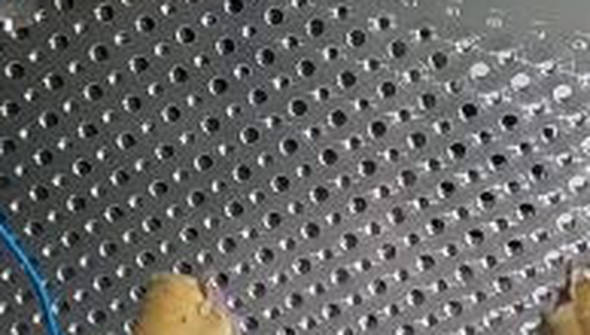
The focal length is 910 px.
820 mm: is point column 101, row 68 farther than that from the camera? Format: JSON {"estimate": false}
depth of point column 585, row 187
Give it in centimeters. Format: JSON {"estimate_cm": 42.6}
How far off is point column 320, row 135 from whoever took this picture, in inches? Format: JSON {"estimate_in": 17.5}
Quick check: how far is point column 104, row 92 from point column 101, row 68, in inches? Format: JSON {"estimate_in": 0.5}
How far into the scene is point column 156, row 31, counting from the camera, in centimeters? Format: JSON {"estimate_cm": 44.4}
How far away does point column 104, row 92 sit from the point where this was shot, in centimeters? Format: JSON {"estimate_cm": 45.8}
